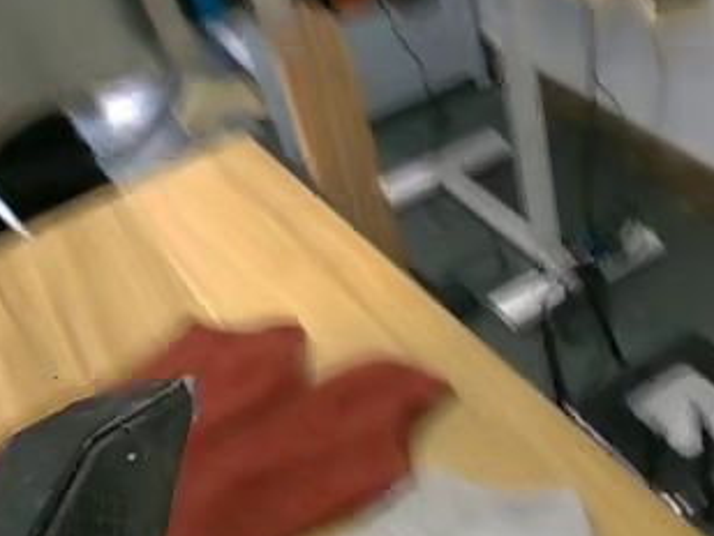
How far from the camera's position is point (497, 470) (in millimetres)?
385

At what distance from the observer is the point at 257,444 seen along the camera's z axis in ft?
1.377

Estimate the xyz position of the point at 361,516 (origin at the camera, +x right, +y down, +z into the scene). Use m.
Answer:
(0.002, 0.106, 0.388)

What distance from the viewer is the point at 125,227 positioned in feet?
2.111

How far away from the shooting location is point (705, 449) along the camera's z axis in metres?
1.036

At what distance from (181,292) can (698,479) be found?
2.359ft

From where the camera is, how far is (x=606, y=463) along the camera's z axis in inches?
14.68

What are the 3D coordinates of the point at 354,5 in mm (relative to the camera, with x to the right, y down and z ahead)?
(0, -87, 306)

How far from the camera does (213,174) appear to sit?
67.3 centimetres

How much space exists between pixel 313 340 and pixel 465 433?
115 mm

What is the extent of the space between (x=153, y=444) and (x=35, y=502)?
0.065 feet

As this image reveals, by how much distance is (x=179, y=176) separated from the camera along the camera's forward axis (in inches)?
26.88

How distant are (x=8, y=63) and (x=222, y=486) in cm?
20.0

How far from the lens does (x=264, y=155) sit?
676 mm

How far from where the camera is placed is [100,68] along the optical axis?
29.5cm

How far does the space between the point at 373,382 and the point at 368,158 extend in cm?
24.0

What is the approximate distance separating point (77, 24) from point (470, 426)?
0.771 feet

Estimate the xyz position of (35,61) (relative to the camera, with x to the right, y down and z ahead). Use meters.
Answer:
(-0.097, -0.063, 0.287)
